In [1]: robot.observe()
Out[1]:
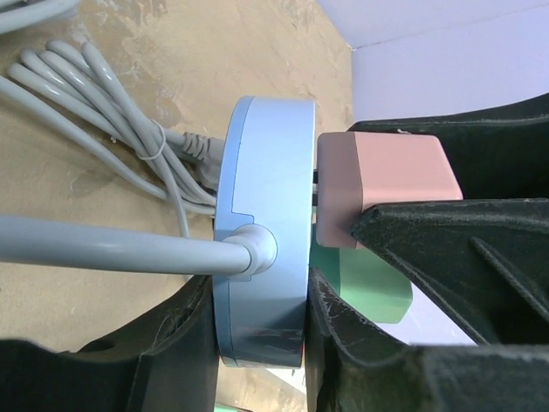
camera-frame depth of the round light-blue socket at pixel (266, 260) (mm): 103
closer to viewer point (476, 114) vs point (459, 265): point (459, 265)
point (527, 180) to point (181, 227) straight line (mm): 216
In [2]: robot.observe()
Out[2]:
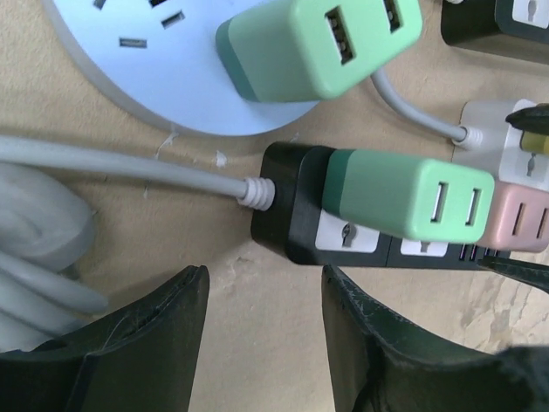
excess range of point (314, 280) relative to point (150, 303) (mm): 93
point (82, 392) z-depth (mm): 55
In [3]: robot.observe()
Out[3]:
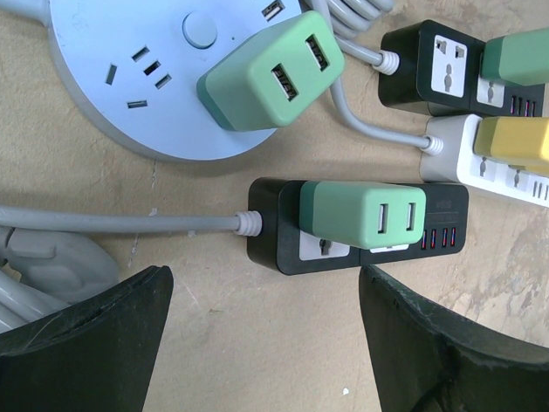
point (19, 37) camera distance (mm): 150
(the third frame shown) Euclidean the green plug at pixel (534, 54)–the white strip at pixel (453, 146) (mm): 69
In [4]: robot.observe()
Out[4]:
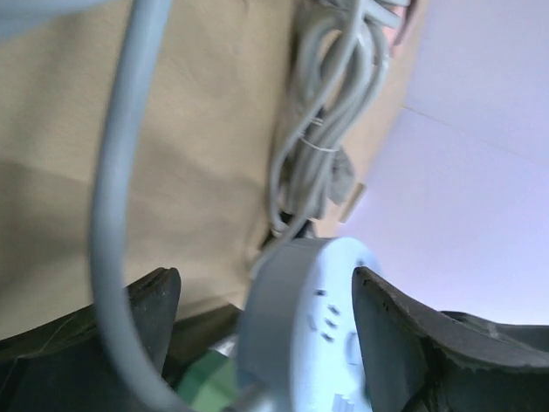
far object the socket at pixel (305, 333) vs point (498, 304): point (498, 304)
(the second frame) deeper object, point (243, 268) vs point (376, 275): point (376, 275)
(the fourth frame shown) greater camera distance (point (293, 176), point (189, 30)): point (293, 176)
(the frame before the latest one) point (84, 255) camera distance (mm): 143
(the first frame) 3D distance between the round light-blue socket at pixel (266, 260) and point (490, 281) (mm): 77
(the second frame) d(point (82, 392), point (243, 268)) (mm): 118
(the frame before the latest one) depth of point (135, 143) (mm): 152
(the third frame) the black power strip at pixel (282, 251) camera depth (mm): 185
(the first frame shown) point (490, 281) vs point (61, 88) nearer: point (490, 281)
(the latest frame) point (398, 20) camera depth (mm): 209
